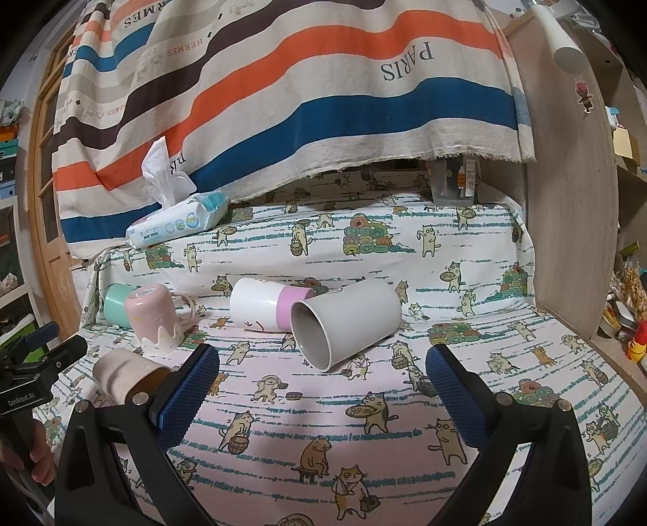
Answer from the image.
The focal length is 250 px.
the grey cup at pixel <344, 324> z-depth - 23.9 cm
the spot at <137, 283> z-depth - 43.7 cm
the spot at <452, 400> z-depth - 7.6 cm
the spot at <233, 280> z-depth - 40.5 cm
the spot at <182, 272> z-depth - 40.4 cm
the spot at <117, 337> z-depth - 35.8 cm
